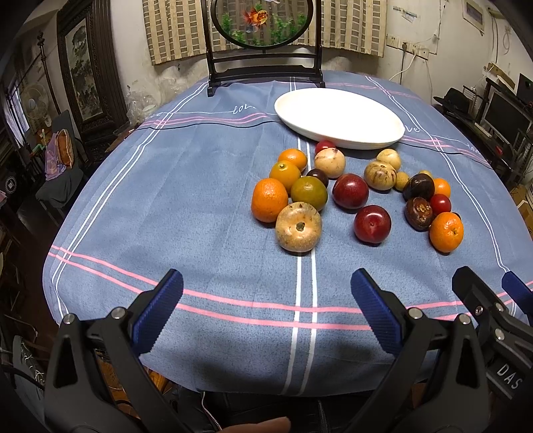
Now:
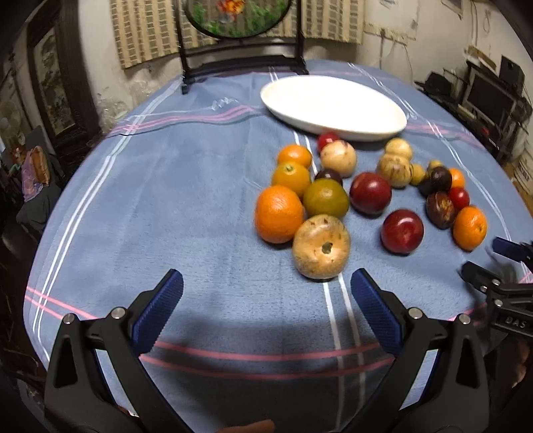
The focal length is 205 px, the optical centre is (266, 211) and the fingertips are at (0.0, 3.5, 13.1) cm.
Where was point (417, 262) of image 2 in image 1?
[384, 253]
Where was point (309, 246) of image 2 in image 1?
[286, 223]
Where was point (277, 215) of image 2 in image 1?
[265, 198]
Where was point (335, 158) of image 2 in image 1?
[325, 162]
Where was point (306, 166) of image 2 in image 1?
[298, 166]
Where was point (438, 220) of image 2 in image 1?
[413, 221]
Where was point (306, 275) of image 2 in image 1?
[283, 247]
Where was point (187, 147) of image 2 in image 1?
[207, 144]
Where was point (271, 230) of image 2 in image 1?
[261, 210]
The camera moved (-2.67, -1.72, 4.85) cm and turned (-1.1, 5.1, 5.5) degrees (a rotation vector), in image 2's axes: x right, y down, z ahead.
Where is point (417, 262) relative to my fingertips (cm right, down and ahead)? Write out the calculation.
Same point in image 1: (384, 253)
Lens distortion: too large to triangulate
Depth by eye ≈ 14.1 cm
Right of the camera ≈ 13.3 cm
Down from the camera ≈ 4.6 cm
Offset = (right, down, depth) − fingertips = (13.3, 4.6, 14.1) − (0.0, 3.5, 13.1) = (13.3, 1.1, 1.0) cm
Would closing now pinch that exact spot? no
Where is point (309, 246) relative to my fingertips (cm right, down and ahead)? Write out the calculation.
Same point in image 1: (286, 223)
Lens distortion: small
Corrected for the turn = (286, 223) rotated by (1.1, -5.1, -5.5) degrees = (269, 218)
Shift in x = 269 − 309 = -40 px
Pixels from centre = 269 − 266 = 3 px
Depth = (focal length × move right − pixels from centre × move ahead) ÷ shift = (205 × (-2.67) − 3 × 4.85) ÷ (-40) = (-547.35 − 14.55) ÷ (-40) = -561.9 ÷ (-40) = 14.0 cm
Right of the camera = (x − centre x) × depth ÷ focal length = (309 − 266) × 14.0 ÷ 205 = 2.9 cm
Down from the camera = (y − centre y) × depth ÷ focal length = (246 − 211) × 14.0 ÷ 205 = 2.4 cm
Offset = (right, down, depth) − fingertips = (2.9, 2.4, 14.0) − (0.0, 3.5, 13.1) = (2.9, -1.1, 0.9) cm
Would closing now pinch that exact spot? maybe
